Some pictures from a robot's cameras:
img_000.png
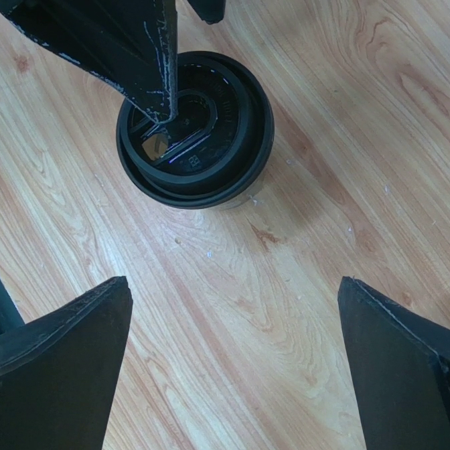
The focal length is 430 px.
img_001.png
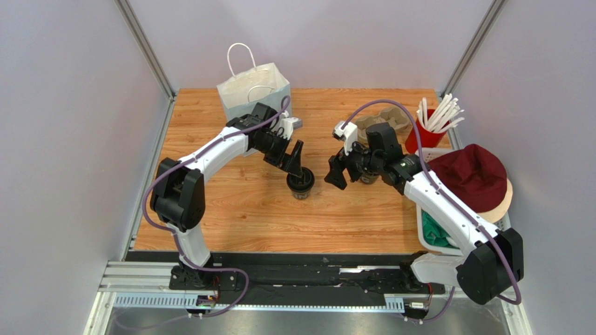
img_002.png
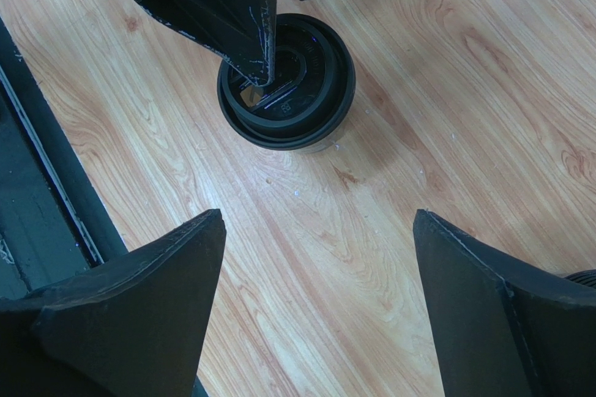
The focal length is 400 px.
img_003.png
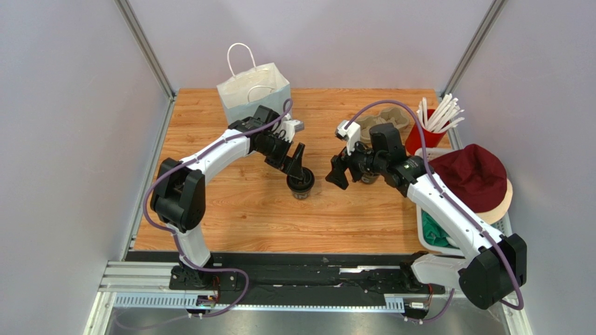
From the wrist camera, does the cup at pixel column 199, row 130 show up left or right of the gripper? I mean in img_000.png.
My answer: left.

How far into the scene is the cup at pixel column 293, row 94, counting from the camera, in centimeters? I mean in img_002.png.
Roughly 23.8cm from the viewpoint.

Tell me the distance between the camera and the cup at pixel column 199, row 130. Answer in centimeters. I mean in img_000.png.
22.8cm, roughly.

